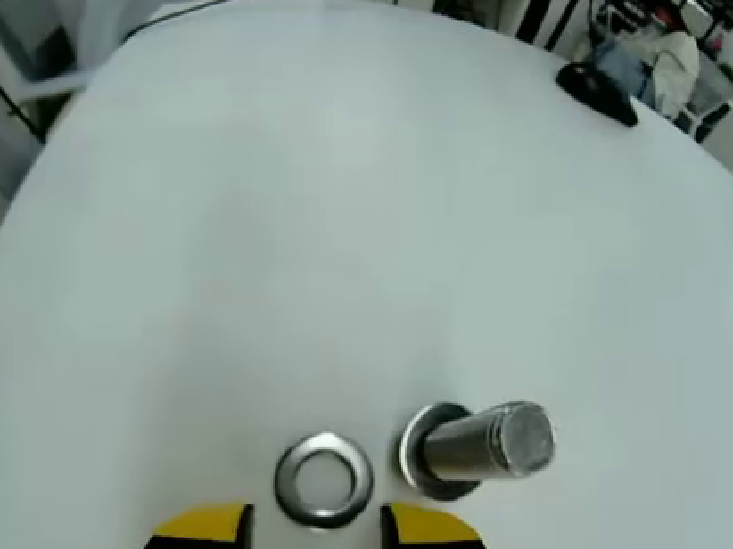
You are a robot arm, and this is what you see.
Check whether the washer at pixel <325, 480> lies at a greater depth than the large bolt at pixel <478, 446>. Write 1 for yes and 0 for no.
1
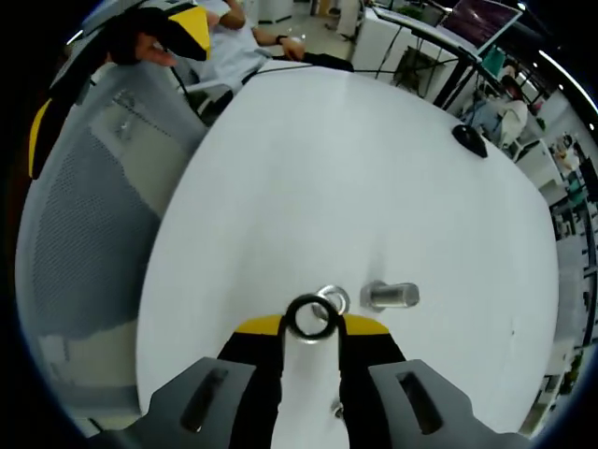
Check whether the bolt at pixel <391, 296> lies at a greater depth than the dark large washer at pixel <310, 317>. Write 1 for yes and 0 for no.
0
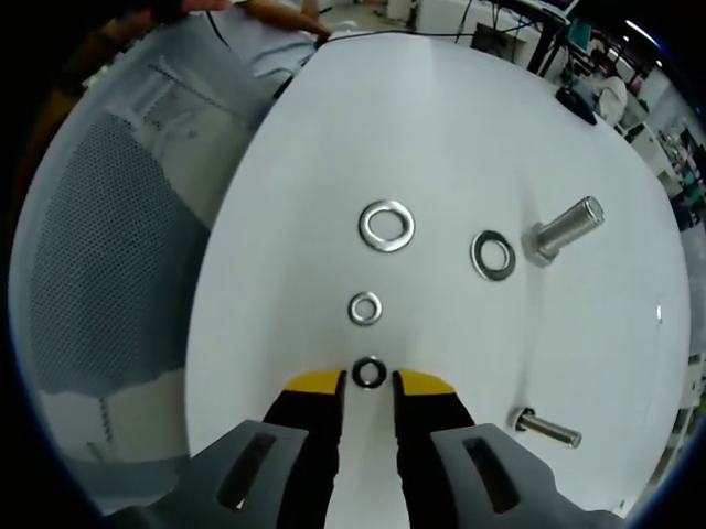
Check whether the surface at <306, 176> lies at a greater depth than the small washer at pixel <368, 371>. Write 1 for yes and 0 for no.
1
